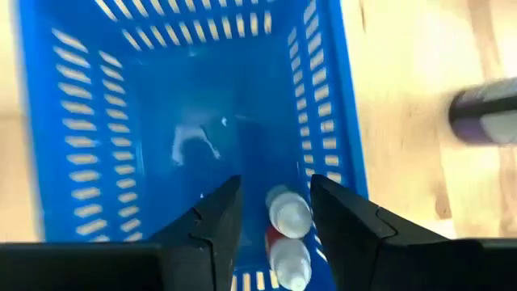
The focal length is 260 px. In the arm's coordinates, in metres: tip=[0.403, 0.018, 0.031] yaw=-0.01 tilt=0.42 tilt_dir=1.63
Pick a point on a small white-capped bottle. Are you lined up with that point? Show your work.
Small white-capped bottle: at (287, 206)
Spot straight below the gripper: (278, 182)
Gap right in the picture ≈ 0.002 m
Gap up in the picture ≈ -0.007 m
Picture right, in the arm's axes = (cos(yaw), sin(yaw)) = (cos(-0.01), sin(-0.01)) = (1.000, -0.010)
Picture up, in the arm's axes = (-sin(yaw), cos(yaw)) = (0.010, 1.000)
Move = gap right × picture right + gap up × picture up = 0.002 × (1.000, -0.010) + (-0.007) × (0.010, 1.000) = (0.002, -0.007) m
New position = tip + move = (0.403, 0.018) + (0.002, -0.007) = (0.405, 0.011) m
Length of the move = √(0.002² + (-0.007)²) = 0.007 m
Lined up (within 0.02 m)? 0.007 < 0.02, so yes
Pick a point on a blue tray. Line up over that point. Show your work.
Blue tray: at (191, 92)
Spot straight below the gripper: (278, 182)
Gap right in the picture ≈ -0.048 m
Gap up in the picture ≈ 0.049 m
Picture right, in the arm's axes = (cos(yaw), sin(yaw)) = (cos(-0.01), sin(-0.01)) = (1.000, -0.010)
Picture up, in the arm's axes = (-sin(yaw), cos(yaw)) = (0.010, 1.000)
Move = gap right × picture right + gap up × picture up = -0.048 × (1.000, -0.010) + 0.049 × (0.010, 1.000) = (-0.048, 0.049) m
New position = tip + move = (0.403, 0.018) + (-0.048, 0.049) = (0.355, 0.067) m
Length of the move = √((-0.048)² + 0.049²) = 0.069 m
Lined up already (within 0.02 m)? 0.069 ≥ 0.02, so no
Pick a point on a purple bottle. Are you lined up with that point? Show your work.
Purple bottle: at (483, 105)
Spot straight below the gripper: (278, 182)
Gap right in the picture ≈ 0.101 m
Gap up in the picture ≈ 0.039 m
Picture right, in the arm's axes = (cos(yaw), sin(yaw)) = (cos(-0.01), sin(-0.01)) = (1.000, -0.010)
Picture up, in the arm's axes = (-sin(yaw), cos(yaw)) = (0.010, 1.000)
Move = gap right × picture right + gap up × picture up = 0.101 × (1.000, -0.010) + 0.039 × (0.010, 1.000) = (0.101, 0.038) m
New position = tip + move = (0.403, 0.018) + (0.101, 0.038) = (0.504, 0.056) m
Length of the move = √(0.101² + 0.038²) = 0.108 m
Lined up (within 0.02 m)? 0.108 ≥ 0.02, so no
